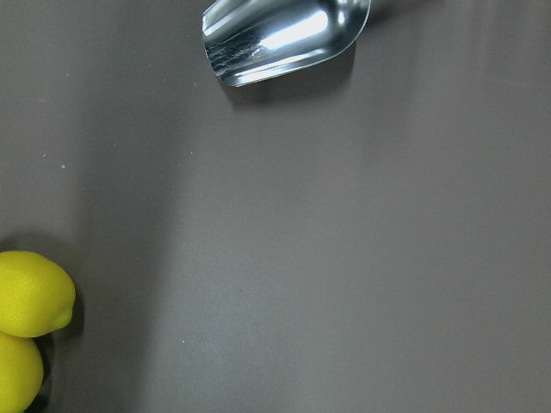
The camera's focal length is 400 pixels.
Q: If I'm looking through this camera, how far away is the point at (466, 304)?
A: 39.4cm
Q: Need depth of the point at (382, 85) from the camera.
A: 37.5cm
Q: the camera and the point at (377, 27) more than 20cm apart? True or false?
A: True
